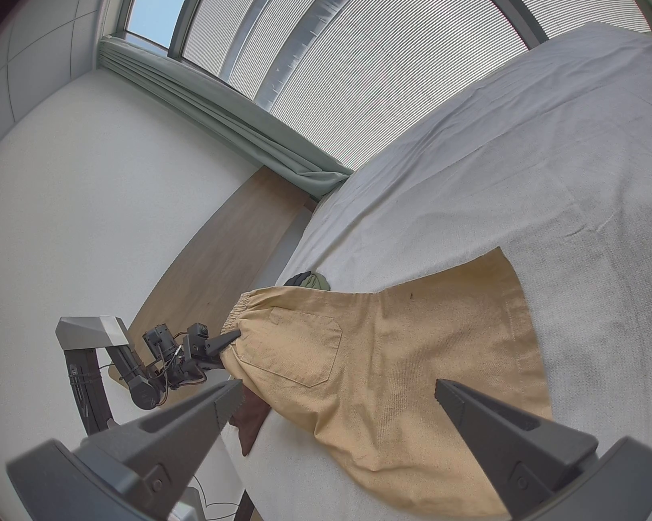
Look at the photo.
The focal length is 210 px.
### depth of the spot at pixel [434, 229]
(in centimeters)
32.6 cm

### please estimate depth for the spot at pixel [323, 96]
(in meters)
0.987 m

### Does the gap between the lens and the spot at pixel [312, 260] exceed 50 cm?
Yes

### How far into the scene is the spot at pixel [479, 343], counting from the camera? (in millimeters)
166 mm

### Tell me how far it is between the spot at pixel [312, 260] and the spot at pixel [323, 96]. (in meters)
0.935 m

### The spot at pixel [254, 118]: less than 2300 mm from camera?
Yes

